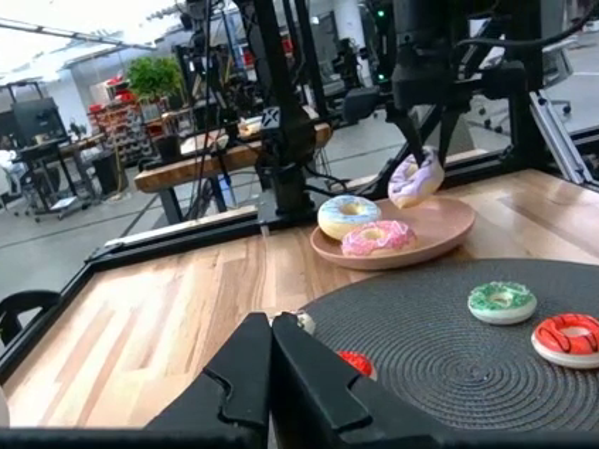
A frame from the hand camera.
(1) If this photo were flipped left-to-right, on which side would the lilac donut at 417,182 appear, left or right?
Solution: left
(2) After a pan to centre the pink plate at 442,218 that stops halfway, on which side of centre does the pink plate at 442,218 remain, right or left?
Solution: right
